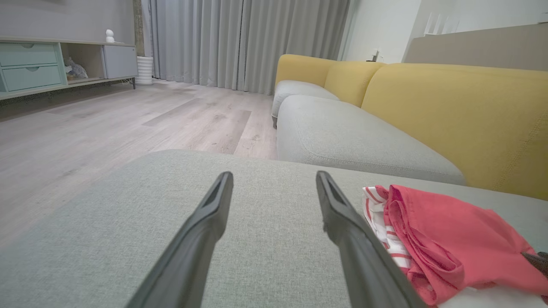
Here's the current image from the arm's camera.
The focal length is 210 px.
- Am I right that the garment located at x=449, y=239 is closer to the camera than the spot at pixel x=476, y=91, or not?
a. Yes
b. No
- a. Yes
- Is the spot at pixel x=189, y=13 in excess of 5 feet from the lens?
a. Yes
b. No
- a. Yes
- what depth is the spot at pixel x=386, y=95 at
a. 4 feet
b. 6 feet
c. 3 feet
- a. 4 feet
- Who's closer to the camera, the spot at pixel x=72, y=68 or the spot at pixel x=138, y=133?
a. the spot at pixel x=72, y=68
b. the spot at pixel x=138, y=133
- b. the spot at pixel x=138, y=133
- The spot at pixel x=143, y=43 is how far from the camera?
a. 18 feet
b. 13 feet
c. 26 feet
d. 9 feet
- d. 9 feet
- Is the spot at pixel x=454, y=10 less than 11 feet away from where the picture was taken?
a. Yes
b. No
- a. Yes
